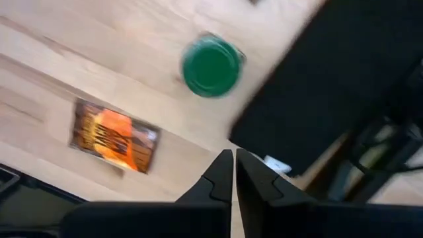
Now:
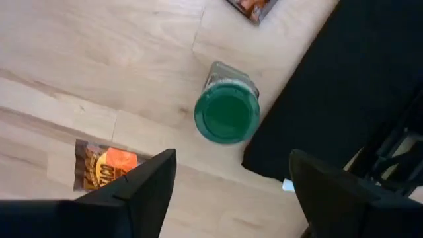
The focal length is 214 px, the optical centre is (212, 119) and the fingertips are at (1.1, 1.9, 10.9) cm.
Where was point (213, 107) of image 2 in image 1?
[199, 60]
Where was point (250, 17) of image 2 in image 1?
out of view
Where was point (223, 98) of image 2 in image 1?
[207, 51]
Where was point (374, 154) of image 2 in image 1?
[355, 138]
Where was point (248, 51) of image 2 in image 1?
[245, 28]
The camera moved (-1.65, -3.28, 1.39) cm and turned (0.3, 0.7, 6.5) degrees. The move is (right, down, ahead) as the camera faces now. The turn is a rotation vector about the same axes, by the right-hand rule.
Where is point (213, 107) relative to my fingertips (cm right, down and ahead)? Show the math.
Same point in image 1: (199, 60)
Lens distortion: small
Without the rotation = (199, 60) rotated by (-0.3, -0.7, -6.5) degrees = (190, 63)
Parallax in y = 63 − 107 = -44 px
Pixels from centre = 63 − 119 = -56 px
Depth = (focal length × move down − pixels from centre × move ahead) ÷ parallax = (214 × (-3.28) − (-56) × 1.39) ÷ (-44) = (-701.92 − (-77.84)) ÷ (-44) = -624.08 ÷ (-44) = 14.2 cm
Right of the camera = (x − centre x) × depth ÷ focal length = (213 − 212) × 14.2 ÷ 214 = 0.1 cm
Down from the camera = (y − centre y) × depth ÷ focal length = (107 − 119) × 14.2 ÷ 214 = -0.8 cm
Offset = (right, down, depth) − fingertips = (0.1, -0.8, 14.2) − (1.1, 1.9, 10.9) = (-1.0, -2.7, 3.3) cm
Between the fingers? no
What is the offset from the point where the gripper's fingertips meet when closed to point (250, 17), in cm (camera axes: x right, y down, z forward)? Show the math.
Same point in image 1: out of view, so can't triangulate
Depth by eye ≈ 20.8 cm
Right of the camera = (x − centre x) × depth ÷ focal length = (250 − 212) × 20.8 ÷ 214 = 3.7 cm
Down from the camera = (y − centre y) × depth ÷ focal length = (17 − 119) × 20.8 ÷ 214 = -9.9 cm
Offset = (right, down, depth) − fingertips = (3.7, -9.9, 20.8) − (1.1, 1.9, 10.9) = (2.6, -11.8, 9.9) cm
Between the fingers? no
